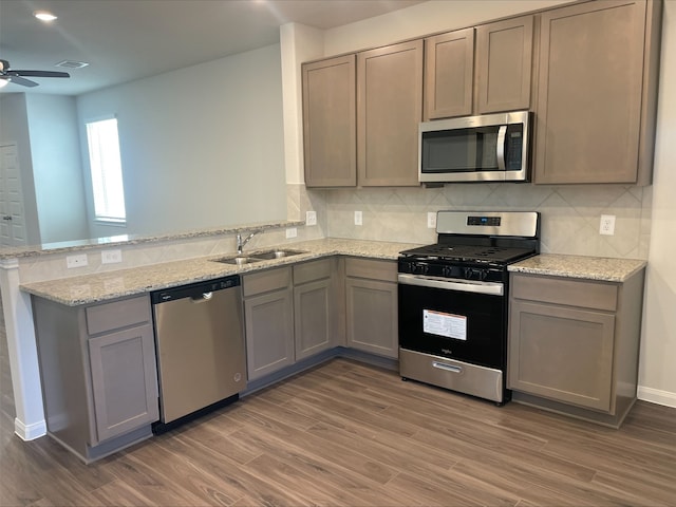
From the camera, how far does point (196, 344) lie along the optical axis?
2838mm

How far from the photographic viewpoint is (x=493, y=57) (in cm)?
304

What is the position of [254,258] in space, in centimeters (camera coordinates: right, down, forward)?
(-63, 4, 368)

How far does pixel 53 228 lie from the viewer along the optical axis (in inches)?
295

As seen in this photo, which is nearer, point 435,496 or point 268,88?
point 435,496

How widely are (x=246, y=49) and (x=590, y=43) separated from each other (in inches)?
129

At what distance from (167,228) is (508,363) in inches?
185

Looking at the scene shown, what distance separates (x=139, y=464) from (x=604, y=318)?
253cm

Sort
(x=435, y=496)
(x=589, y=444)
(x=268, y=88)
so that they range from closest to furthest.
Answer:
(x=435, y=496) → (x=589, y=444) → (x=268, y=88)

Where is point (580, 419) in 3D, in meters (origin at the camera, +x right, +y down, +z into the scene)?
(1.40, 0.96, 2.82)

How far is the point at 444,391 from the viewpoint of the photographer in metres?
3.26

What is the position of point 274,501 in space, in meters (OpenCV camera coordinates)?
(-0.28, 1.10, 2.18)

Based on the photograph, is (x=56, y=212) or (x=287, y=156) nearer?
(x=287, y=156)

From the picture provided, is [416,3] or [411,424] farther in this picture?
[416,3]

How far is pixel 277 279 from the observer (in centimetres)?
332

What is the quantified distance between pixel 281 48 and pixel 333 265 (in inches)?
77.1

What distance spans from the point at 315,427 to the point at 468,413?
92cm

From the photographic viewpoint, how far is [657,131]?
9.16ft

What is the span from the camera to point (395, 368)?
3654 millimetres

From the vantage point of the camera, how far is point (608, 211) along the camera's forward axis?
3.01 m

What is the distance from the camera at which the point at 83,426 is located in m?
2.47

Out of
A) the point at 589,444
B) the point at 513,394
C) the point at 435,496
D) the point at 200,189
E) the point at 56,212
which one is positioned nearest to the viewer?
the point at 435,496

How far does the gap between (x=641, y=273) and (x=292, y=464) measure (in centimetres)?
228
